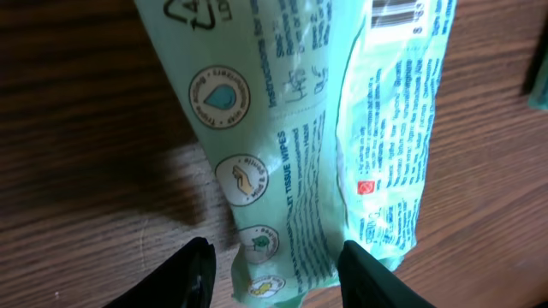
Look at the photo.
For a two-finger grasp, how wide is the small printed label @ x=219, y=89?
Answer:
0.5 inches.
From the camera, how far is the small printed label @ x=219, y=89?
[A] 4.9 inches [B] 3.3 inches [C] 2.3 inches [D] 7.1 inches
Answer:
C
